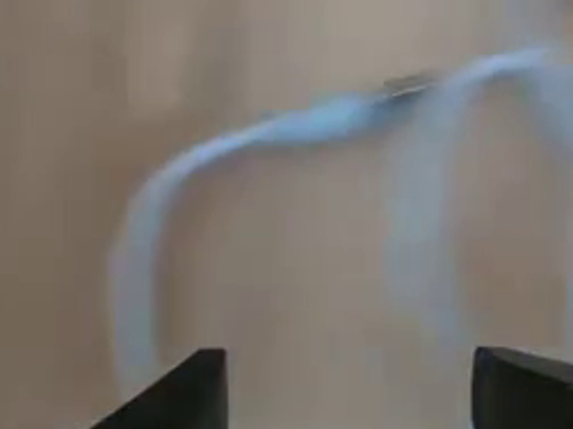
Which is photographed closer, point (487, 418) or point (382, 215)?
point (487, 418)

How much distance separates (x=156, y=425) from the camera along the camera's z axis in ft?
0.25

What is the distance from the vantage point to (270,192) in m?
0.15

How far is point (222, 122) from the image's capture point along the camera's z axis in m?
0.15

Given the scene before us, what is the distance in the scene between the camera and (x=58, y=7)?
154 mm

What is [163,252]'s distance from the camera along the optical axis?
0.501ft

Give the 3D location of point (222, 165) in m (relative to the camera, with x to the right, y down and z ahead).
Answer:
(-0.013, -0.010, 0.153)

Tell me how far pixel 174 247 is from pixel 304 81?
0.142 feet

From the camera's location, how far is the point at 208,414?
0.276 feet

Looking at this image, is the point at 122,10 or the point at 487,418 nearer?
the point at 487,418

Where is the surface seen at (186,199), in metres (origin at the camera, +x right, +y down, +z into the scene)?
(-0.021, -0.003, 0.153)

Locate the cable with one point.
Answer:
(341,124)

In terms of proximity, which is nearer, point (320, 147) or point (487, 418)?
point (487, 418)

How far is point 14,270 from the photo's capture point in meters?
0.15

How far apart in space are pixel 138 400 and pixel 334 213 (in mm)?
79

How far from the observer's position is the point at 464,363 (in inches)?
6.00

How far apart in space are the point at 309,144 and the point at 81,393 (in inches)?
2.76
